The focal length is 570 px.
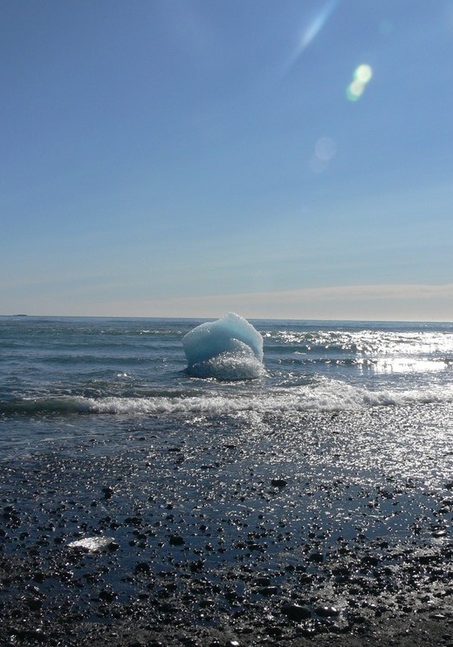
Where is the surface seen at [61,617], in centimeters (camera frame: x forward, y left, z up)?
(499, 146, -262)

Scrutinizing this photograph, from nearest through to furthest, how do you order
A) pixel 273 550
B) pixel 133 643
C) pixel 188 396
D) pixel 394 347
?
pixel 133 643 < pixel 273 550 < pixel 188 396 < pixel 394 347

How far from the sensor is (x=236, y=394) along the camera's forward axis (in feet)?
66.8

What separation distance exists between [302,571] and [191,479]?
3.86 meters

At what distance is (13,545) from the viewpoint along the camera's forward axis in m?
6.66

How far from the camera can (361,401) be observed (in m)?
18.6

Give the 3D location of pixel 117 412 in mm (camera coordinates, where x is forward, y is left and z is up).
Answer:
(16228, 3106, -2578)

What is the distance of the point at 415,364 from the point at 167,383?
63.5ft

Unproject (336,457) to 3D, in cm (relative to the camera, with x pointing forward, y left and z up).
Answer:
(1110, -219, -268)

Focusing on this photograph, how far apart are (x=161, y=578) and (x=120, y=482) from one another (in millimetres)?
3643

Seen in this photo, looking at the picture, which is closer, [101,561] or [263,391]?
[101,561]

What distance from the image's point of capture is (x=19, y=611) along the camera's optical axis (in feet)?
16.7

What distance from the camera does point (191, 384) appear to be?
22.7 metres

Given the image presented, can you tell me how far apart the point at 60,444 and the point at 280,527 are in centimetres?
642

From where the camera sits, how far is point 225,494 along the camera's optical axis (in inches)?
341

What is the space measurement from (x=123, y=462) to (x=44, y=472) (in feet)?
4.71

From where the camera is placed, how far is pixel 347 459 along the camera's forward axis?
10.9m

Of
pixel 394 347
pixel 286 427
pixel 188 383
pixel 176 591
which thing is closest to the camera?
pixel 176 591

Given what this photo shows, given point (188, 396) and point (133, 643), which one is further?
point (188, 396)

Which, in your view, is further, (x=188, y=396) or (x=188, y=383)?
(x=188, y=383)

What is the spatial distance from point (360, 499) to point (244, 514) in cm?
188

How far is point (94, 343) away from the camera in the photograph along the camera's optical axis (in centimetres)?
4603

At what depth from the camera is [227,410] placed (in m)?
16.7
